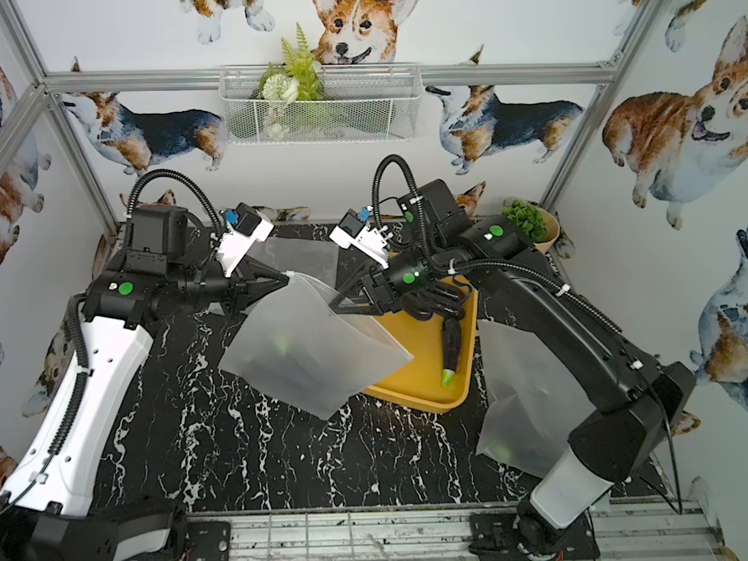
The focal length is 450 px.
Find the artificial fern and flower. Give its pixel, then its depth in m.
(298, 77), 0.833 m
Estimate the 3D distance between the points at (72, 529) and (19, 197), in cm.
70.4
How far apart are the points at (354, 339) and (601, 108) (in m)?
0.82
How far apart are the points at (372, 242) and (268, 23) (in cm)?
53.3
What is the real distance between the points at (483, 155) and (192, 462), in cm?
96.3
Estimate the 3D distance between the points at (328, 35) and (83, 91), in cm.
54.0
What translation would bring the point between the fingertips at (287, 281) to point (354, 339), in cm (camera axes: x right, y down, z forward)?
9.9, 8.4, -1.2
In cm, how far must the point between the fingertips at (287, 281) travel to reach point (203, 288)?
13.5
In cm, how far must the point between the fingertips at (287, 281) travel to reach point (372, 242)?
13.8
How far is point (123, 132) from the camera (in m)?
1.06
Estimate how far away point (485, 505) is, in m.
0.81
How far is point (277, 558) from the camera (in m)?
0.74
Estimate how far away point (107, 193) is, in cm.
120.4
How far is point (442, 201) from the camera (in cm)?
58.2
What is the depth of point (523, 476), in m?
0.82
